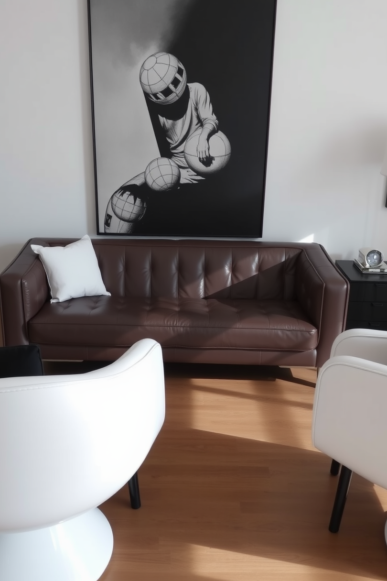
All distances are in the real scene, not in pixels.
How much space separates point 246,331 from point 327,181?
1395 mm

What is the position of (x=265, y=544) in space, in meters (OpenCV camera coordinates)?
(0.27, 0.96, 2.14)

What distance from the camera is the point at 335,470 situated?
2557mm

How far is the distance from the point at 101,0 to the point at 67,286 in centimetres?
184

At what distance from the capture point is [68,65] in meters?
3.71

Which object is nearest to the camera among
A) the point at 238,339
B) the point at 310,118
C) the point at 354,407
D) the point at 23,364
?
the point at 23,364

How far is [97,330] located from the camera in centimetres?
318

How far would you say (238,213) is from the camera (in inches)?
156

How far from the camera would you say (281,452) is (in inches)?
106

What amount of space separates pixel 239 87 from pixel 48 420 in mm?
2871

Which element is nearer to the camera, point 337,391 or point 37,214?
point 337,391

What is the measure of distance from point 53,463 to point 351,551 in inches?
48.6

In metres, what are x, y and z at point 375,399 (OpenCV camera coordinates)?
(0.59, 0.35, 1.85)

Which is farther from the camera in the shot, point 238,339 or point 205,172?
point 205,172

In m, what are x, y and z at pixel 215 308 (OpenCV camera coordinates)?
(0.14, 0.11, 3.44)

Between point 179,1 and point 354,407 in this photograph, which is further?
point 179,1

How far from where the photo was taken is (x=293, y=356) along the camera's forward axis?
10.7 ft

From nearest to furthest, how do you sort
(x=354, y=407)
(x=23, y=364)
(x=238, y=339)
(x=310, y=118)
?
(x=23, y=364) → (x=354, y=407) → (x=238, y=339) → (x=310, y=118)

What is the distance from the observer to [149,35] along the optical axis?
11.7 feet

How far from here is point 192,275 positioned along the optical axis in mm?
3686

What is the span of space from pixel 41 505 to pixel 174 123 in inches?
110

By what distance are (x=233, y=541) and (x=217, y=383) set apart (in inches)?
48.7

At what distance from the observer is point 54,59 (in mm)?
3690
